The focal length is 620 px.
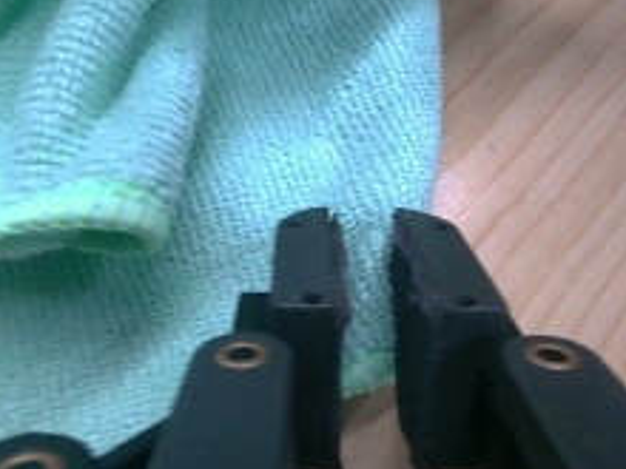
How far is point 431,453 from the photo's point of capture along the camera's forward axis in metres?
0.079

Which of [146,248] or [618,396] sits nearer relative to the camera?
[618,396]

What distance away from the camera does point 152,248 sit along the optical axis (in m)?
0.092

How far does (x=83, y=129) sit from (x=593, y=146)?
0.369ft

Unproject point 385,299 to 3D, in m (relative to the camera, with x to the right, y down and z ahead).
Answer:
(0.012, 0.011, 0.101)

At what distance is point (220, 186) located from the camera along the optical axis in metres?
0.109

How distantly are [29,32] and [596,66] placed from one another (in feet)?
0.440

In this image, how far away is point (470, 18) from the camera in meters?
0.164

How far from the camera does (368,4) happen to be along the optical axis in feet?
0.438

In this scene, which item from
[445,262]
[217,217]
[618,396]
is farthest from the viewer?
[217,217]

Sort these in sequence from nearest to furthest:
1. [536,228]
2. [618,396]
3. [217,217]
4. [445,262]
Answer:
[618,396] → [445,262] → [217,217] → [536,228]

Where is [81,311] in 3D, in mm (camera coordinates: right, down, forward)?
(-36, 12, 96)

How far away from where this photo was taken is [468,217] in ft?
0.423

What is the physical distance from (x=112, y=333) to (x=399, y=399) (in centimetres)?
4.5

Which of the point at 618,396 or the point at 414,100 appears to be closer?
the point at 618,396

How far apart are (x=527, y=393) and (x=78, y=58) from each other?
82mm

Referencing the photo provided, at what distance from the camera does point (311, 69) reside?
0.420ft

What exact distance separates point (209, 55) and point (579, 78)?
0.093m

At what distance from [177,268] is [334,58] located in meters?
0.056

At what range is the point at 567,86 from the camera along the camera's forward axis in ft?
0.509

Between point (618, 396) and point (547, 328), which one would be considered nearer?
point (618, 396)

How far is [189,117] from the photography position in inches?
4.02

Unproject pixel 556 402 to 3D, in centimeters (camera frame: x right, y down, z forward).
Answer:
(2.5, 1.7, 6.3)
